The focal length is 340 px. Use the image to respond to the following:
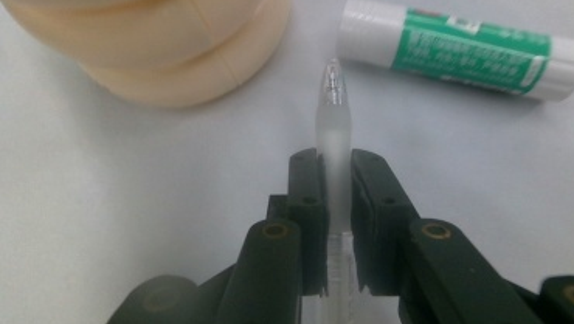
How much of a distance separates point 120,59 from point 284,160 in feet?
0.239

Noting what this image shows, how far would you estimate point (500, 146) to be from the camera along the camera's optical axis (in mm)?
139

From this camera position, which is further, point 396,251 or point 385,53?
point 385,53

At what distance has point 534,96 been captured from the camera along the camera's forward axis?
0.134 m

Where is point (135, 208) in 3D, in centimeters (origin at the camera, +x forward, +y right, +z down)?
(15.2, -6.6, 2.0)

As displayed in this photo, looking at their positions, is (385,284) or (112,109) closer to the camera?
(385,284)

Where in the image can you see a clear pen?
[332, 117]

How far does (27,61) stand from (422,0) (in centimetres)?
20.2

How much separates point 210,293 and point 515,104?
14.9 cm

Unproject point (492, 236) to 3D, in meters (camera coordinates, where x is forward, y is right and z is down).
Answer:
(0.132, 0.083, 0.030)

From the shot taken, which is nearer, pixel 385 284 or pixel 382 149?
pixel 385 284

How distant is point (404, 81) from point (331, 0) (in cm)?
5.6

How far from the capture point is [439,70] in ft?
0.449

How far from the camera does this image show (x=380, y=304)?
0.130 meters

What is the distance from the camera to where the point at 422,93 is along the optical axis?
0.149 metres

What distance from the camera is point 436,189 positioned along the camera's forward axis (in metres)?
0.138

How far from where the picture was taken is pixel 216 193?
0.149m

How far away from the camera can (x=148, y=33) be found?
4.13 inches
